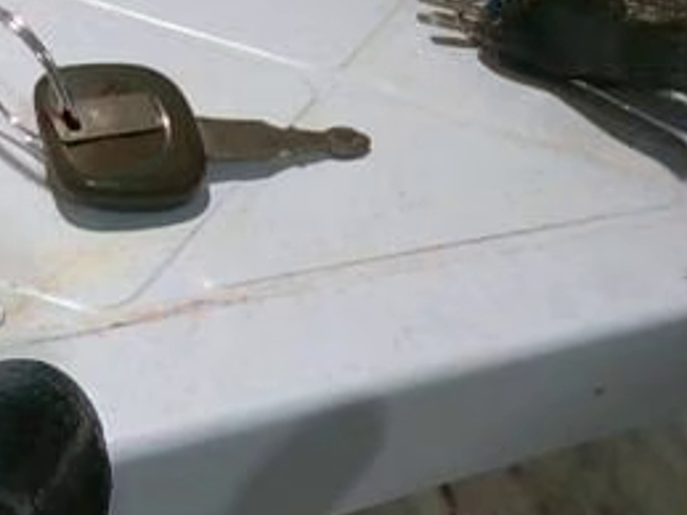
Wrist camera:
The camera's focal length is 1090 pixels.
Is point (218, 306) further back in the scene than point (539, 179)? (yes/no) No
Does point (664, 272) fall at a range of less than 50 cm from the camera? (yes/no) Yes
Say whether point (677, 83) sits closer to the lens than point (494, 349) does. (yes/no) No
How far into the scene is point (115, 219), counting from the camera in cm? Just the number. 21.5
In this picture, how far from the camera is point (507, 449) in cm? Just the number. 23.2
